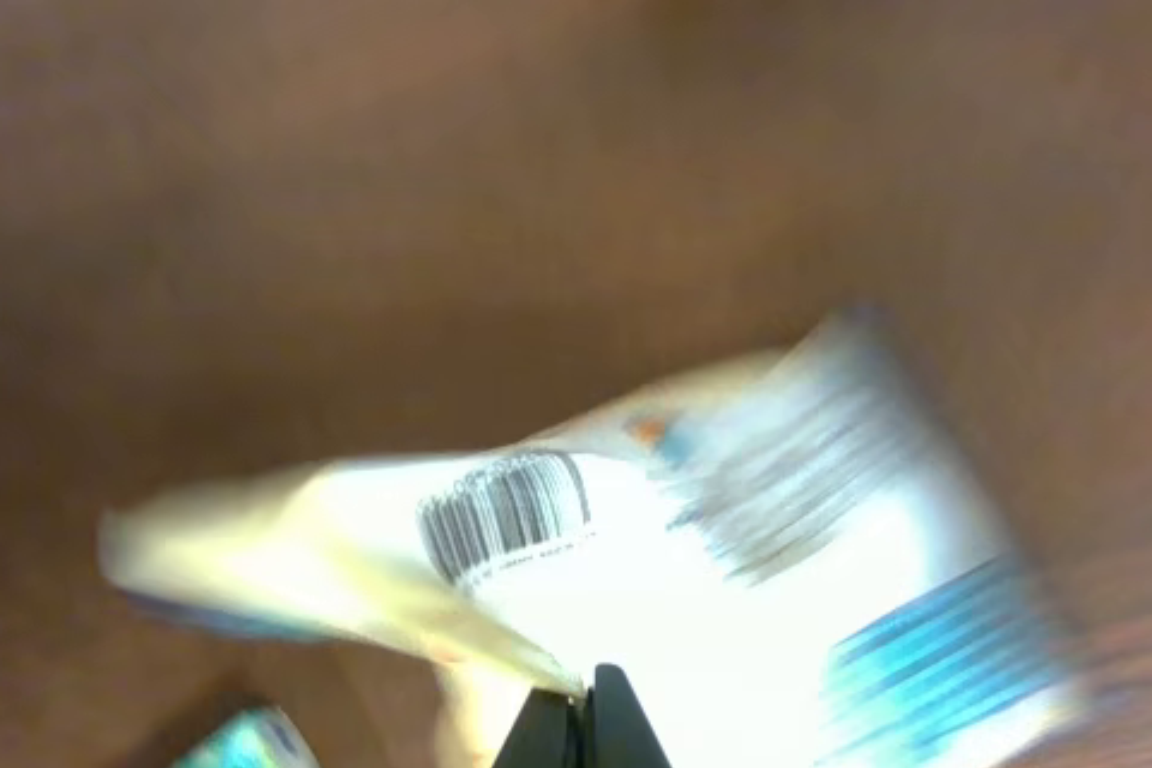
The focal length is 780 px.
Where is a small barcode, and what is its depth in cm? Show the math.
Location: (517, 505)
Edge pixels: (426, 542), (578, 477)
Size in the image = √((578 − 426)² + (542 − 477)²) = 165 px
Real size ≈ 5.5 cm
Depth = focal length × real size ÷ size in the image = 780 × 5.5 ÷ 165 = 26.0 cm
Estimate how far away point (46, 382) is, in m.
0.30
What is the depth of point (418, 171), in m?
0.29
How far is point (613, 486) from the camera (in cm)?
25.4
